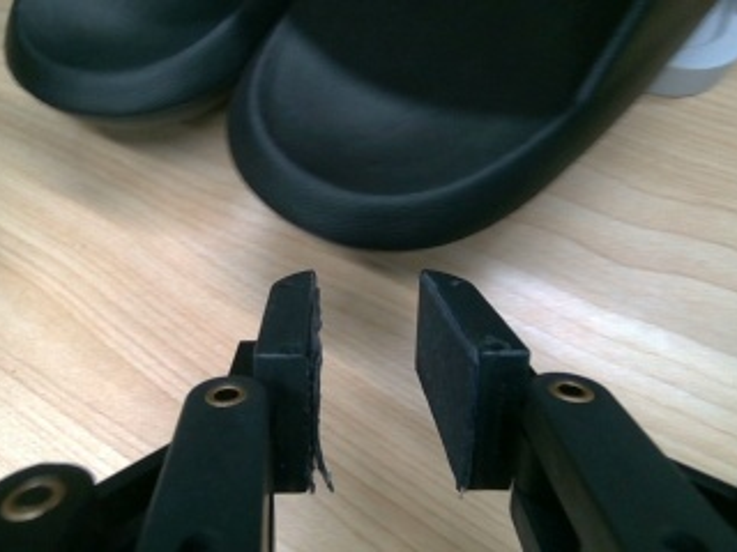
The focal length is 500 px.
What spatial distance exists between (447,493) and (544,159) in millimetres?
88

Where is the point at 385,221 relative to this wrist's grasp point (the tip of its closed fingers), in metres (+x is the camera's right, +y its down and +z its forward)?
(0.005, -0.020, 0.013)

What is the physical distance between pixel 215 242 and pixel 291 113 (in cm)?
4.8

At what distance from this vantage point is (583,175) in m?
0.166

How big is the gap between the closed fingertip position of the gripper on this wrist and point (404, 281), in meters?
0.041

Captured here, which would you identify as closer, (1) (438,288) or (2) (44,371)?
(1) (438,288)

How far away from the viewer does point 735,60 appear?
16.9 cm

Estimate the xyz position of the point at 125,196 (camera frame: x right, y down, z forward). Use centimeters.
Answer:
(-8.2, -2.7, 16.2)

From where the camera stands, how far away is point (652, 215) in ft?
0.528

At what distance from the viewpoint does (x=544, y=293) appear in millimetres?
151

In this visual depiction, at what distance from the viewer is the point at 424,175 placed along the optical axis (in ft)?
0.418

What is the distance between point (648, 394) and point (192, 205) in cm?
14.5

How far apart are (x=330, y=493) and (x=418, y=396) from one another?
34 mm

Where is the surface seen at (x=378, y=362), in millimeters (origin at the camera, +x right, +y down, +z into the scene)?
(3, 24, 142)

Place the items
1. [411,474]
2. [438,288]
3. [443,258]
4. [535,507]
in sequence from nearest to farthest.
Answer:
[535,507]
[438,288]
[411,474]
[443,258]

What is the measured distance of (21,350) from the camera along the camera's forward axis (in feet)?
0.464

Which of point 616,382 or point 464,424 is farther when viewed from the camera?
point 616,382

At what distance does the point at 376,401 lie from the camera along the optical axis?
0.138 meters

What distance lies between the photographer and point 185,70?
0.468 ft

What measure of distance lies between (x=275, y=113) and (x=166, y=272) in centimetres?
5.9

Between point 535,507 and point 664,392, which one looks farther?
point 664,392

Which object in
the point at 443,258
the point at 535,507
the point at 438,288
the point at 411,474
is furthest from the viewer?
the point at 443,258

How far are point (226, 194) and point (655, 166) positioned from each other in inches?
5.45

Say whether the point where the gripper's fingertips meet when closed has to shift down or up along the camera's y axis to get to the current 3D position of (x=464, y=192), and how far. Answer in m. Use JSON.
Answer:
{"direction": "up", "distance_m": 0.027}

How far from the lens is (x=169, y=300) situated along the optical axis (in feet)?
0.486

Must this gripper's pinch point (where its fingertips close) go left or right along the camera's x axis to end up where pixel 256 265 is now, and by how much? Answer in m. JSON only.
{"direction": "left", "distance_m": 0.034}

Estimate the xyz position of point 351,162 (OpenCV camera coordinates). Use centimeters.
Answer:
(-0.5, -3.0, 13.0)
